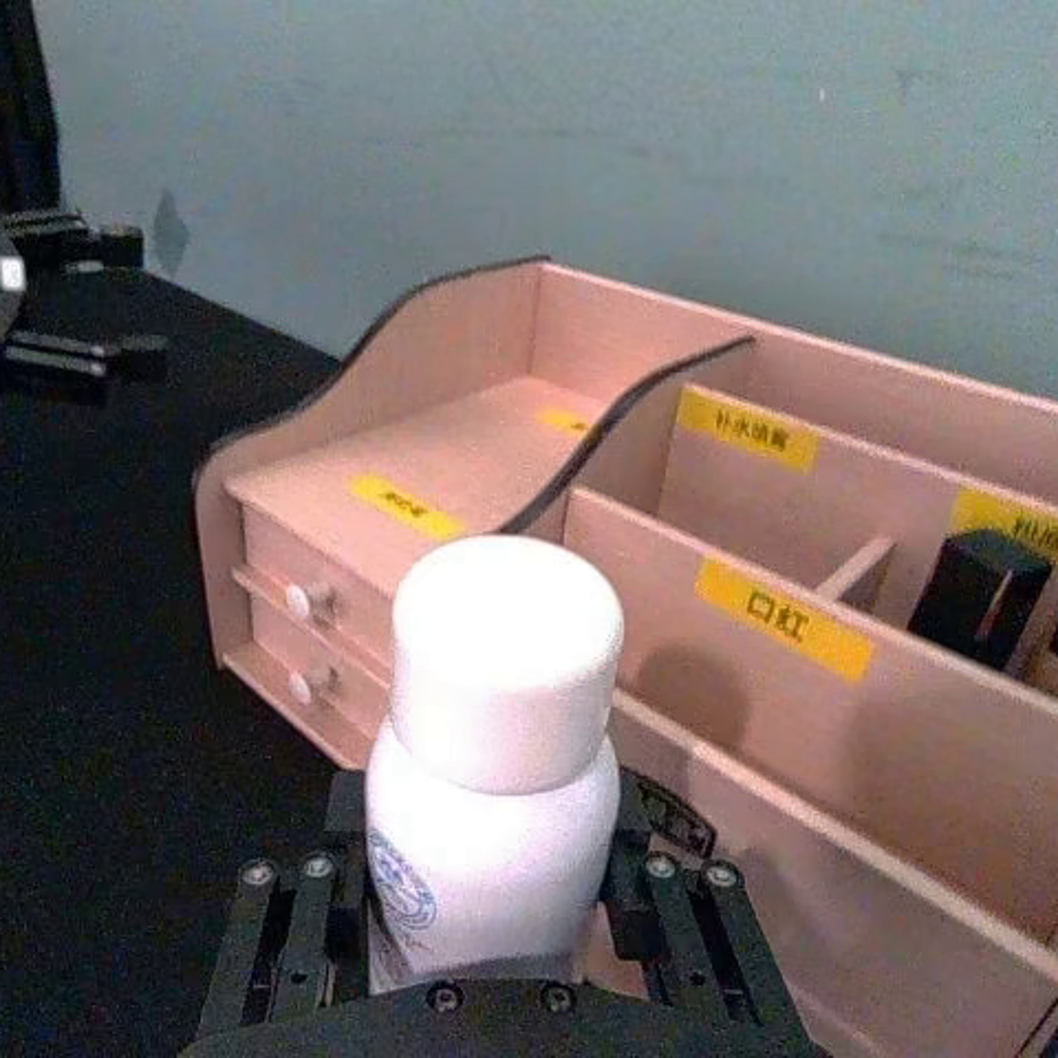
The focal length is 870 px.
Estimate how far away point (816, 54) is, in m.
0.360
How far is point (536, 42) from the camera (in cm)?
45.3
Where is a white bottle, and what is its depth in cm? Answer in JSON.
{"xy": [494, 770], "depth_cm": 12.1}
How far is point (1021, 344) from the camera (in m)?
0.343
